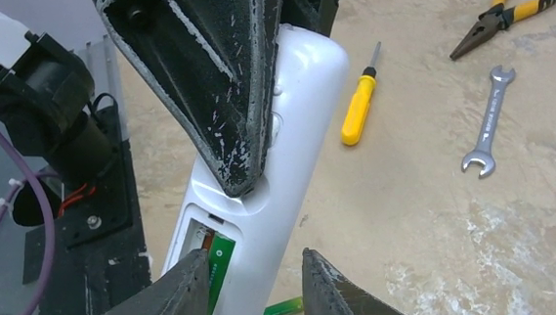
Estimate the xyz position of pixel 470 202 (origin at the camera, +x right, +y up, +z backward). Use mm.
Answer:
(151, -35, -336)

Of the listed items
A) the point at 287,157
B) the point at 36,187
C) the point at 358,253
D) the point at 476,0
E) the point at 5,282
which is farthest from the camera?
the point at 476,0

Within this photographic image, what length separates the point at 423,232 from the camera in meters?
0.328

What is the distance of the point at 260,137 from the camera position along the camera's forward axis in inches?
5.18

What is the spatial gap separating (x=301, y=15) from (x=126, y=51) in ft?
0.208

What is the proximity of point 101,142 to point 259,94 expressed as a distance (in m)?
0.359

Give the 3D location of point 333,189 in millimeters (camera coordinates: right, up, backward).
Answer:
(49, -28, -376)

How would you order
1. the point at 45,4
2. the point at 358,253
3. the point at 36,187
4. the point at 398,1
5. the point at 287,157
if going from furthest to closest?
the point at 45,4, the point at 398,1, the point at 36,187, the point at 358,253, the point at 287,157

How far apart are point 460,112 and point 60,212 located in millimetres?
412

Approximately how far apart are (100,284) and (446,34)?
43.6 centimetres

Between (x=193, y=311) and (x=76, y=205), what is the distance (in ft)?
1.247

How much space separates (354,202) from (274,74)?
0.243 m

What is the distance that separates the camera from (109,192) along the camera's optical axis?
1.424 feet

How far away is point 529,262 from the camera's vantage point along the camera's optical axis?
0.295 m

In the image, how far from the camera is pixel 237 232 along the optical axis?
0.144m

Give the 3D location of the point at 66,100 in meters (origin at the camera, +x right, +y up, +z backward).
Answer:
(-0.188, 0.051, -0.373)

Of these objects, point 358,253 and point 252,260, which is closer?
point 252,260

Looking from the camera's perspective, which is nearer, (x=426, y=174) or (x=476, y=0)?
(x=426, y=174)

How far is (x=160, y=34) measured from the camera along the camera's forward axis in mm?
150

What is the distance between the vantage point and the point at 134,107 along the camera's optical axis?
0.530 m

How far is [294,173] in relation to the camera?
0.142 m

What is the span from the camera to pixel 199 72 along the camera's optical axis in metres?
0.143

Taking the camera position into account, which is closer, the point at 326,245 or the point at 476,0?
the point at 326,245
